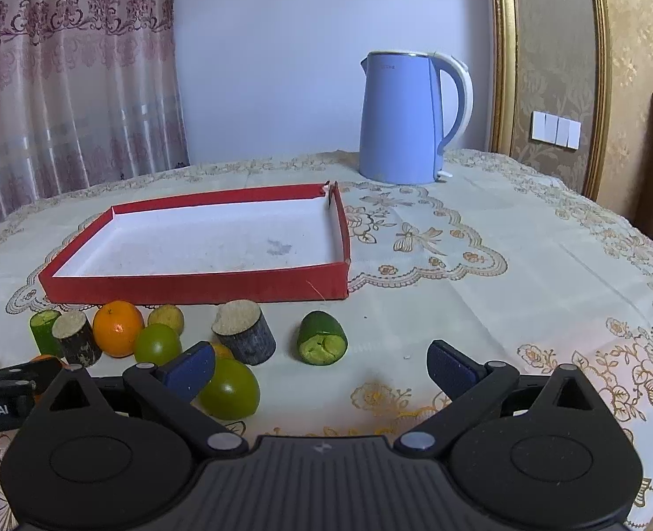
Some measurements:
> Tell me if the embroidered cream cloth @ (500, 280) is nearer to the camera than 0.13 metres. Format: JSON
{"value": false}
> Please report how much more distance separates the camera from the surface at (389, 156) than from the shallow red tray @ (192, 287). (in m) Format: JSON
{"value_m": 0.272}
> How far is the shallow red tray @ (192, 287) located from the blue electric kettle @ (406, 119) (m)? Format: JSON
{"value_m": 0.426}
